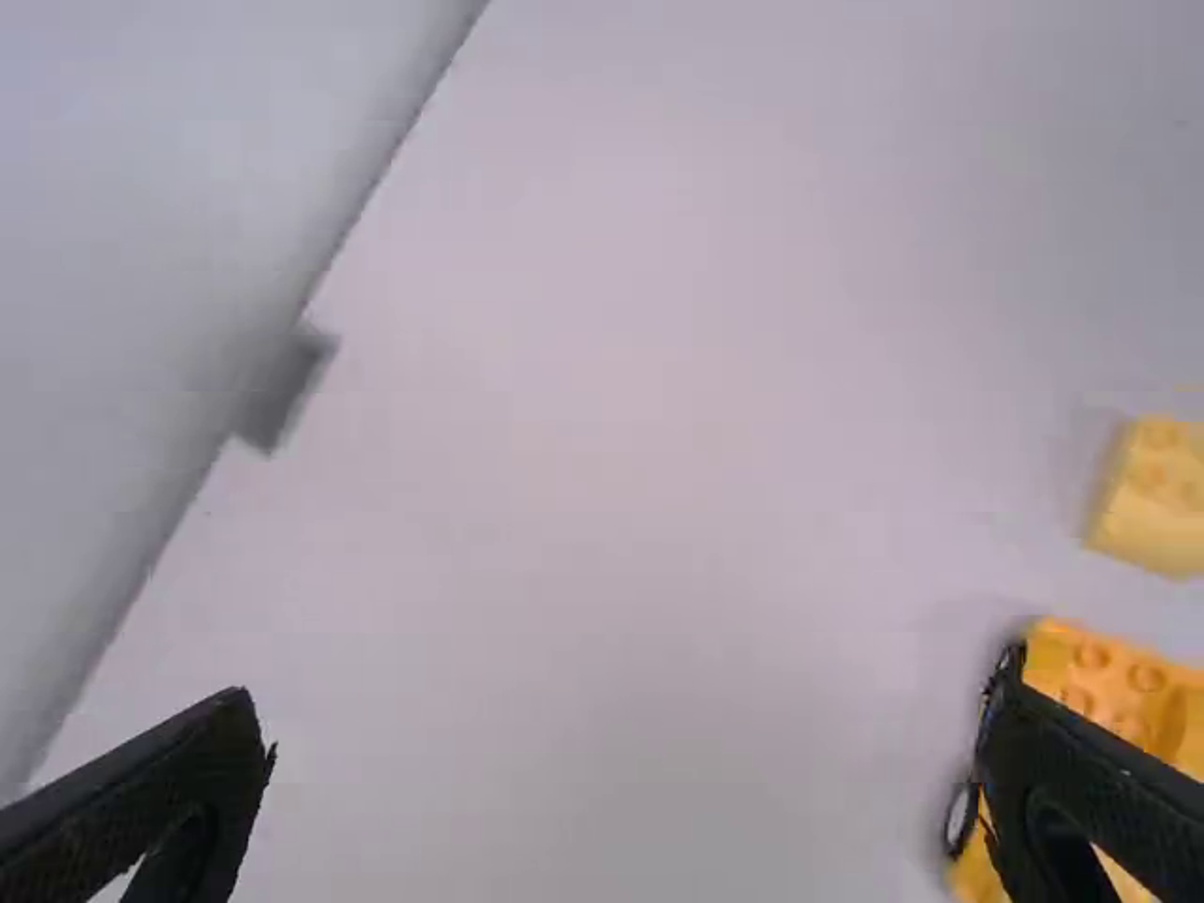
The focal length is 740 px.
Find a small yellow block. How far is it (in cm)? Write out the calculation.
Position in the image: (1152, 497)
Edge pixels: (1143, 416), (1143, 569)
Span in the image = 569 - 416 = 153 px
True span ~ 5.3 cm
Depth = focal length * true span / span in the image = 740 * 5.3 / 153 = 25.6 cm
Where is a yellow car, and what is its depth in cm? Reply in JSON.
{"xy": [1110, 687], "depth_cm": 23.0}
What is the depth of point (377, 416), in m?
0.35
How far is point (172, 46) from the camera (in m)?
0.29
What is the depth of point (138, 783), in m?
0.07
